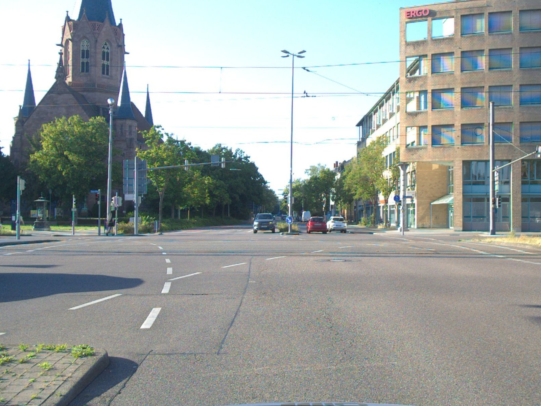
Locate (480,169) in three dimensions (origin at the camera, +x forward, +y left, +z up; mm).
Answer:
(59003, -23078, 3526)

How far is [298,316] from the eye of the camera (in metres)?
7.65

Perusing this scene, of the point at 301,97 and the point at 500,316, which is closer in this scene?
the point at 500,316

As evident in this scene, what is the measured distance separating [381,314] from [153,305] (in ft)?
12.0

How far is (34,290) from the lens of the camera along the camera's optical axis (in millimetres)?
10573

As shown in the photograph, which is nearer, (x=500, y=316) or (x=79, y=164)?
(x=500, y=316)

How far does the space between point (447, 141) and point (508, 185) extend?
7232 millimetres

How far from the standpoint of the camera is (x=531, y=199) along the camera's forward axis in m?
57.4

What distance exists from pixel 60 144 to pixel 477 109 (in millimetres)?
53255

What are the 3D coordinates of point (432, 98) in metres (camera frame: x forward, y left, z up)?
(55.42, -16.73, 10.24)

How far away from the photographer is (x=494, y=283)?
1098 cm

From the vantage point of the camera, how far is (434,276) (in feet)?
39.5

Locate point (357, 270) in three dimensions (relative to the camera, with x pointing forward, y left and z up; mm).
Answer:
(13438, -2169, -1587)

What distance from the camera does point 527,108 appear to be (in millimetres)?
52483

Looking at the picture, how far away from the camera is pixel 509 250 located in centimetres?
2087

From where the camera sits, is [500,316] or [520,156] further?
[520,156]

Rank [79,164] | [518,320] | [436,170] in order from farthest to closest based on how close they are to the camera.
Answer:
[79,164]
[436,170]
[518,320]

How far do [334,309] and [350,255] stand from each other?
10562 mm

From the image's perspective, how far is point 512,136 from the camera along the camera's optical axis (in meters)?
52.9

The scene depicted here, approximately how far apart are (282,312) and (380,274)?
4.94m

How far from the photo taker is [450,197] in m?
60.4

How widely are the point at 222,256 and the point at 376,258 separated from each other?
516 centimetres

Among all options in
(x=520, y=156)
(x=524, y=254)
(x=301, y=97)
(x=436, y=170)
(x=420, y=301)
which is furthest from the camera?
(x=436, y=170)
